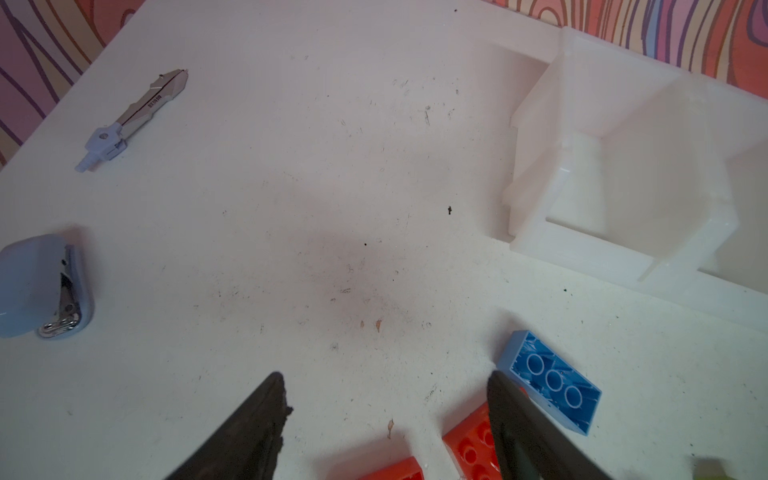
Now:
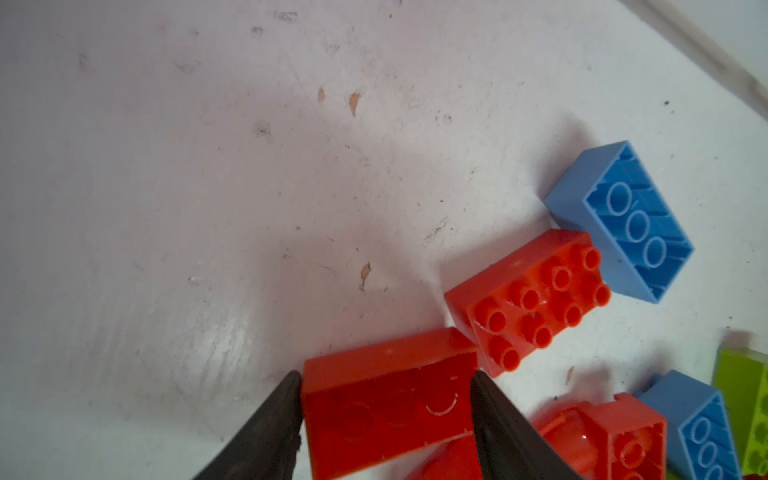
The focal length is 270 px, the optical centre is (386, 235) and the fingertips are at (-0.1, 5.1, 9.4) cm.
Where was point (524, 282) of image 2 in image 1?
[486, 425]
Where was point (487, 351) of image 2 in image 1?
[471, 479]
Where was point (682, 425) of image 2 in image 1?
out of view
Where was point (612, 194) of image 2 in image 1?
[529, 362]
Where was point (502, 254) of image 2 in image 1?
[476, 404]
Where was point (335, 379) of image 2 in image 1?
out of view
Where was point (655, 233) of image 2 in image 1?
[569, 383]
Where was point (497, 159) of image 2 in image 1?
[461, 343]
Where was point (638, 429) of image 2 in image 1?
out of view
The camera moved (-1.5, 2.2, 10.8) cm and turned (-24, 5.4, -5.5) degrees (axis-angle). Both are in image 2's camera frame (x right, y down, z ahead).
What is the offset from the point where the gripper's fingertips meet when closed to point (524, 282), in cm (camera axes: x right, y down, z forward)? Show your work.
Same point in image 1: (486, 425)
Lens distortion: small
Without the rotation = (486, 425) rotated by (24, -5.4, 5.5) degrees = (433, 291)
Shift in x = 433 - 524 = -91 px
Pixels from centre = 433 - 386 = 47 px
Depth = (focal length × move right - pixels from centre × move ahead) / shift = (270 × (-1.5) - 47 × 10.8) / (-91) = (-405 - 507.6) / (-91) = -912.6 / (-91) = 10.0 cm
Right of the camera = (x - centre x) × depth / focal length = (524 - 386) × 10.0 / 270 = 5.1 cm
Down from the camera = (y - centre y) × depth / focal length = (282 - 235) × 10.0 / 270 = 1.7 cm
From the fingertips = (right, down, depth) - fingertips = (5.1, 1.7, 10.0) - (-0.1, 5.1, 9.4) = (5.2, -3.4, 0.6) cm
If I closed now, would that point be between the fingertips? no
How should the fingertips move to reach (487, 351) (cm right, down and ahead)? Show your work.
Same point in image 1: (471, 479)
Lens distortion: small
Without the rotation = (471, 479) rotated by (24, -5.4, 5.5) degrees = (415, 325)
Shift in x = 415 - 487 = -72 px
Pixels from centre = 415 - 386 = 29 px
Depth = (focal length × move right - pixels from centre × move ahead) / shift = (270 × (-1.5) - 29 × 10.8) / (-72) = (-405 - 313.2) / (-72) = -718.2 / (-72) = 10.0 cm
Right of the camera ≈ 3.8 cm
Down from the camera ≈ 4.0 cm
From the fingertips = (right, down, depth) - fingertips = (3.8, 4.0, 10.0) - (-0.1, 5.1, 9.4) = (3.9, -1.1, 0.6) cm
If I closed now, would that point be between the fingertips? maybe
